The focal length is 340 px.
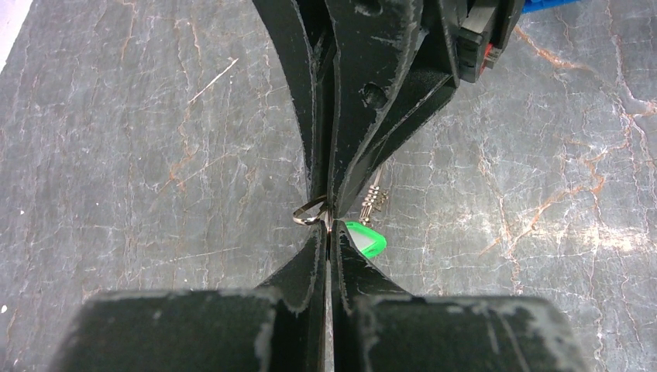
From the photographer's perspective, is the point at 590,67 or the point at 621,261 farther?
the point at 590,67

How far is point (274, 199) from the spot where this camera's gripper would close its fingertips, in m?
0.157

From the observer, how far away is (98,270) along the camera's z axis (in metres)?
0.319

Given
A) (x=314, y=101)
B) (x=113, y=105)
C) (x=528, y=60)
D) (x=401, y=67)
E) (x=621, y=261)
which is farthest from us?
(x=113, y=105)

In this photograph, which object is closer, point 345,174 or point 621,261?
point 345,174

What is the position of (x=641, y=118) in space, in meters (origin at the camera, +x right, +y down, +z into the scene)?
(0.232, -0.051, 0.250)

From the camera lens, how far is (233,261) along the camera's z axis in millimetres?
292

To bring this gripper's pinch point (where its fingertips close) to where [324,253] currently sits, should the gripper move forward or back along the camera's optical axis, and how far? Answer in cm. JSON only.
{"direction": "back", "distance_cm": 3.9}

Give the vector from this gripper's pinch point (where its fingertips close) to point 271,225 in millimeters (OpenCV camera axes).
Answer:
(-52, 15, 143)

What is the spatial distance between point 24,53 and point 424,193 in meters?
0.520

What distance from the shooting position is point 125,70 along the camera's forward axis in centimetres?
37.7

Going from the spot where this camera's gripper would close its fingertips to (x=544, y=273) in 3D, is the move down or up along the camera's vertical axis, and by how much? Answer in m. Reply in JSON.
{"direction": "down", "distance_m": 0.044}

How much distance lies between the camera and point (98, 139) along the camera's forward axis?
1.181 feet

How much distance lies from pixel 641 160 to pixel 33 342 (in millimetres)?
541

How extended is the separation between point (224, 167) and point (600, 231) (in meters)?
0.310

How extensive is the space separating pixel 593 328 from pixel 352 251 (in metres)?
0.219

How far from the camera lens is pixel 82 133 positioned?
36.7 cm

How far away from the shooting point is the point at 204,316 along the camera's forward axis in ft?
0.106

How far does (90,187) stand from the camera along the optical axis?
346 millimetres

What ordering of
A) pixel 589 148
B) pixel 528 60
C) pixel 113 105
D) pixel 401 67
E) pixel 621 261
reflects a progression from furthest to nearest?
1. pixel 113 105
2. pixel 528 60
3. pixel 589 148
4. pixel 621 261
5. pixel 401 67

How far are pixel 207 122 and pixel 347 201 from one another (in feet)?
0.779

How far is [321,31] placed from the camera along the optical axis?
8.9cm

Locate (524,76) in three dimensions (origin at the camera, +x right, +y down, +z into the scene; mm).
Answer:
(159, -92, 277)

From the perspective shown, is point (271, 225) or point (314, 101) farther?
point (271, 225)

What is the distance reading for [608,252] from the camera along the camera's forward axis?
0.766 feet

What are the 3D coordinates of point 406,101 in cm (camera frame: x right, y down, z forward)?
(2.7, -3.2, 12.6)

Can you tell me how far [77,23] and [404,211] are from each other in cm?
46.2
